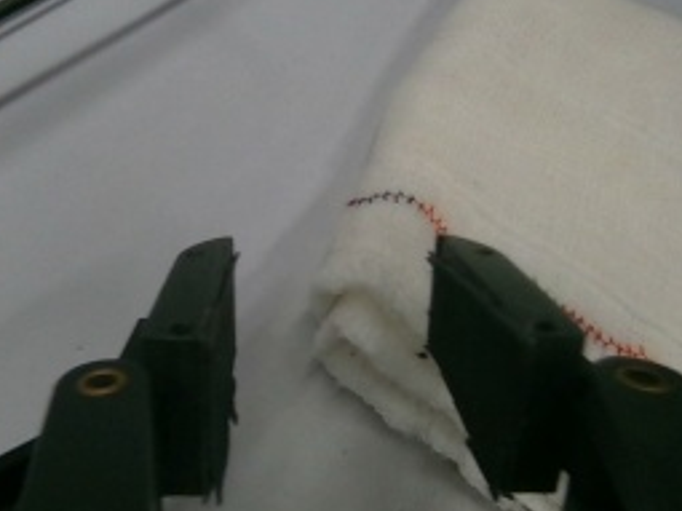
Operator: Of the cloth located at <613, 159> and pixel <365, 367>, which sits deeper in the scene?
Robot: The cloth located at <613, 159>
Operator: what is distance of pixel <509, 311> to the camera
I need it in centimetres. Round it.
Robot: 8 cm
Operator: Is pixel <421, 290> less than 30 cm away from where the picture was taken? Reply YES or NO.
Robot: YES
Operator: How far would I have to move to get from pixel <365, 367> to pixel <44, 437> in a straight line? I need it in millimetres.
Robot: 80 mm
